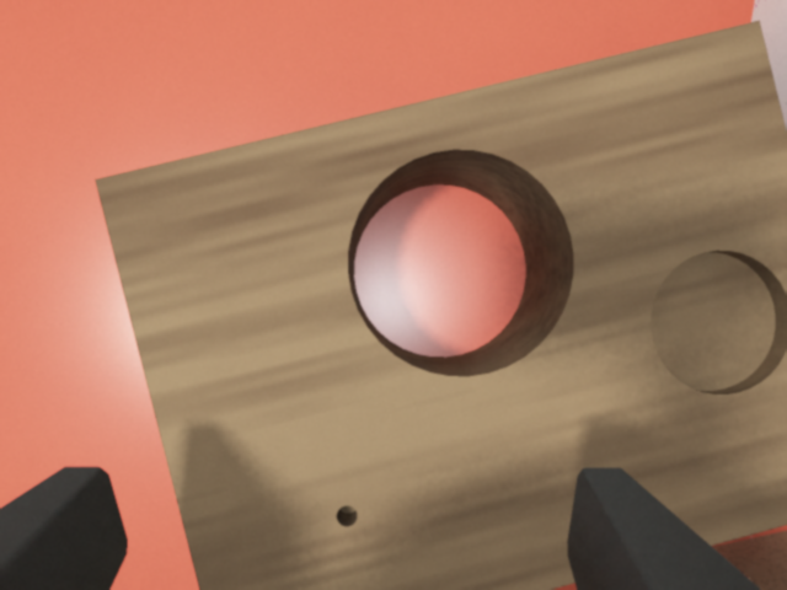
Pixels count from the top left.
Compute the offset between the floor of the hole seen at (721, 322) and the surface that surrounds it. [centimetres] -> 0.5
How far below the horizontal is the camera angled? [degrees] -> 88
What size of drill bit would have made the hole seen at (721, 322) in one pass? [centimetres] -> 3.0
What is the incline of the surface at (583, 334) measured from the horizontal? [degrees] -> 0
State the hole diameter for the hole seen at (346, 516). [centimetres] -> 0.4
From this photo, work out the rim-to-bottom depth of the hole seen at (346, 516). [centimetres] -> 0.7
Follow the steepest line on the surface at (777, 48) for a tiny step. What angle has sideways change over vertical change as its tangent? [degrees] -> 1
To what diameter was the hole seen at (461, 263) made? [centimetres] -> 4.6
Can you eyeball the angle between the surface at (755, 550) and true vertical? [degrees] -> 0
